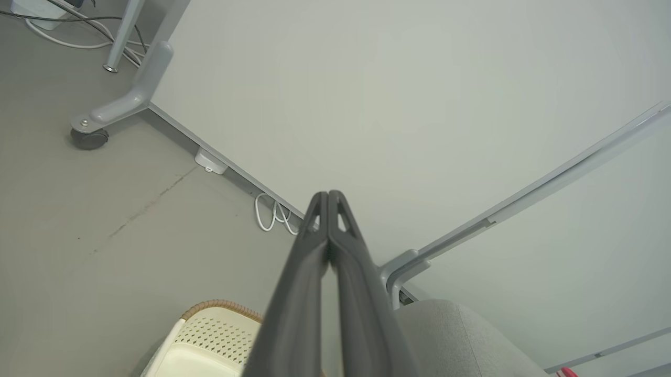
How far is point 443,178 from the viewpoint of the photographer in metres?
0.755

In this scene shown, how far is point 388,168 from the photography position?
747 mm

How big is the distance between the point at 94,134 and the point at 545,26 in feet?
3.350

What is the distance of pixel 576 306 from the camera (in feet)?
3.420

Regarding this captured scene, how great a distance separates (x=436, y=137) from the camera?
0.688 m

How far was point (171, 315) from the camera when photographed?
48.1cm

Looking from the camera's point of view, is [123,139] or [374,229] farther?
[374,229]

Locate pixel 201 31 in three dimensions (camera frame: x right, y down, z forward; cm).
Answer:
(-31.2, -34.7, 58.1)

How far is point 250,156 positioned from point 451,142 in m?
0.566

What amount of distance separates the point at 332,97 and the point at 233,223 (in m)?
0.446

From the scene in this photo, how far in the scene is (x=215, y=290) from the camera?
57.4 centimetres

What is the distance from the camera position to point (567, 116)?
2.086 ft

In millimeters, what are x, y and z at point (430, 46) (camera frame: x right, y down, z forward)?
(214, -304, 574)

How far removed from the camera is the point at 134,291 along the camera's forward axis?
1.523 feet

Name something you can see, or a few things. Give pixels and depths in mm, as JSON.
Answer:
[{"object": "basket", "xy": [209, 334], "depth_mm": 455}]

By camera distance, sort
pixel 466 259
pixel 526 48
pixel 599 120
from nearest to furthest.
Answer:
pixel 526 48, pixel 599 120, pixel 466 259

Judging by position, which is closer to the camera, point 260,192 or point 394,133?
point 394,133

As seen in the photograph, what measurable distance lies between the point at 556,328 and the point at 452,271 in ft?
2.299
